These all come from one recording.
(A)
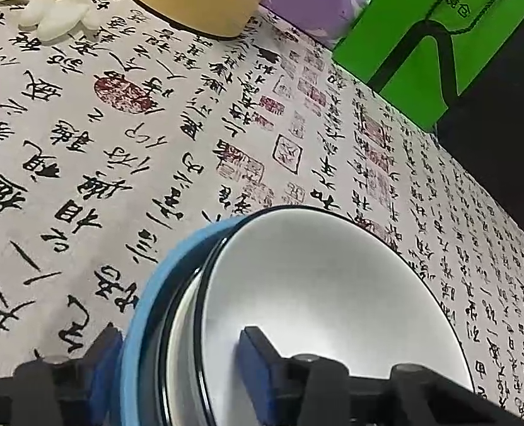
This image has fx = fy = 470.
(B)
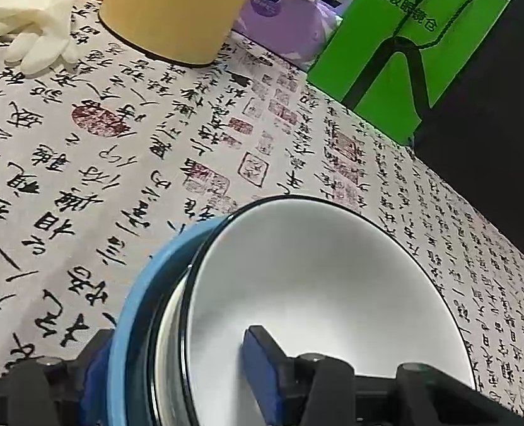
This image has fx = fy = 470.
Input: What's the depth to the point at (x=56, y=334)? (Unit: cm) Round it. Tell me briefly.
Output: It's roughly 21 cm from the lens.
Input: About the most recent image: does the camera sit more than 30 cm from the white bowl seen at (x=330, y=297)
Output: No
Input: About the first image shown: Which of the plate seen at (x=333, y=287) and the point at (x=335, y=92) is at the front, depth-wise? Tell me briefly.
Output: Pretty sure it's the plate seen at (x=333, y=287).
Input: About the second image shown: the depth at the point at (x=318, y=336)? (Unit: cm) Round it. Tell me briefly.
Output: Its depth is about 18 cm.
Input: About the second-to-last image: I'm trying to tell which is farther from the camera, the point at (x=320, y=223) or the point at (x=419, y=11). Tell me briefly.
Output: The point at (x=419, y=11) is more distant.
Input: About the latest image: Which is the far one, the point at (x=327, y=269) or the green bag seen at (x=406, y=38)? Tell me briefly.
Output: Probably the green bag seen at (x=406, y=38).
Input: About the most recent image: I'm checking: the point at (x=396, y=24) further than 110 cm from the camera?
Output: No
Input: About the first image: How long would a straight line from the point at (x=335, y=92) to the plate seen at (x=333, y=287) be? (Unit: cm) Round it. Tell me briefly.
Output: Roughly 41 cm in a straight line.
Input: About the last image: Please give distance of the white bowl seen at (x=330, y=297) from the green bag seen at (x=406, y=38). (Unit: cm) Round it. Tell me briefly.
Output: About 55 cm apart.
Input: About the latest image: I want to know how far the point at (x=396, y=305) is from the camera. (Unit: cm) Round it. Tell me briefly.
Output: 18 cm.
